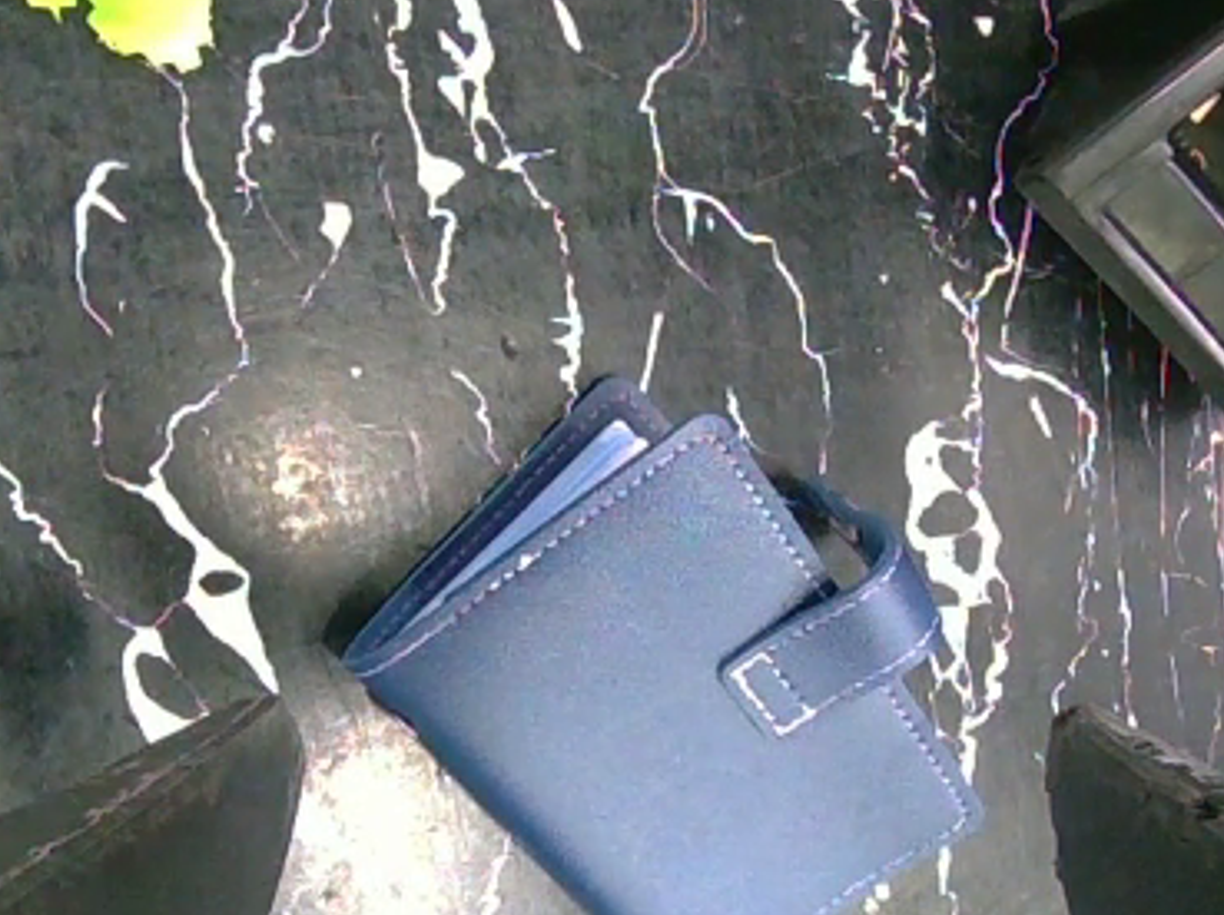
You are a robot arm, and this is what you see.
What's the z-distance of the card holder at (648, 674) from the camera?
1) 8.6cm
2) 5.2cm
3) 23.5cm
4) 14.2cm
3
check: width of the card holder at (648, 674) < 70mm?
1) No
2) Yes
1
